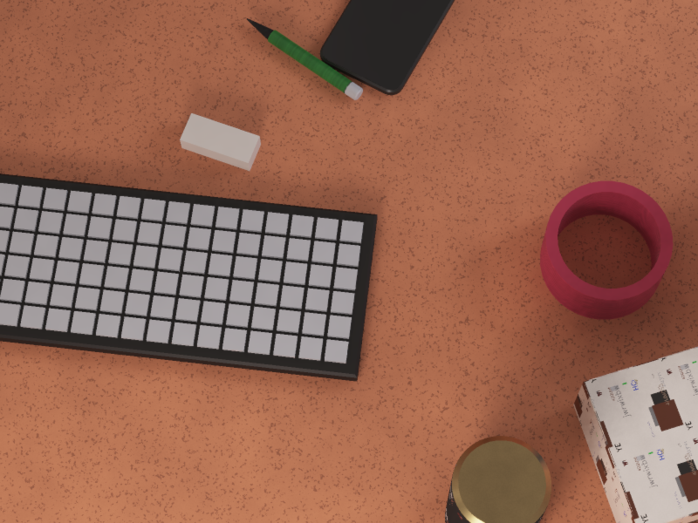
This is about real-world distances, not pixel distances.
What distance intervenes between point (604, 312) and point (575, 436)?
0.310ft

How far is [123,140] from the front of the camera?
1.386 metres

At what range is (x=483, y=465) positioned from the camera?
1.173 meters

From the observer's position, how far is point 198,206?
1349 millimetres

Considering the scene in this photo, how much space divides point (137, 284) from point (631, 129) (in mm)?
401

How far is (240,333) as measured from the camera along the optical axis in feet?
4.313

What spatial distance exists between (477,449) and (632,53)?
1.296 ft

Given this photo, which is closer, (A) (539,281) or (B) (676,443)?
(B) (676,443)

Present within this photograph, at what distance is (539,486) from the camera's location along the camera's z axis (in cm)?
116.8

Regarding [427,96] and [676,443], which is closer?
[676,443]

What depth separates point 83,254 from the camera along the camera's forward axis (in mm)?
1340

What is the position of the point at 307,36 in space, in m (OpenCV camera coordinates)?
(-0.033, -0.180, 1.414)

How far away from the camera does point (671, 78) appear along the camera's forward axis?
1.398 m

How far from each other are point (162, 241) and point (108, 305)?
0.064 m

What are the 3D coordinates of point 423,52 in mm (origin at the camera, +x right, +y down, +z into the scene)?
(59, -166, 1404)

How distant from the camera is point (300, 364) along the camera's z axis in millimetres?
1309

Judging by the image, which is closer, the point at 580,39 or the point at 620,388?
the point at 620,388
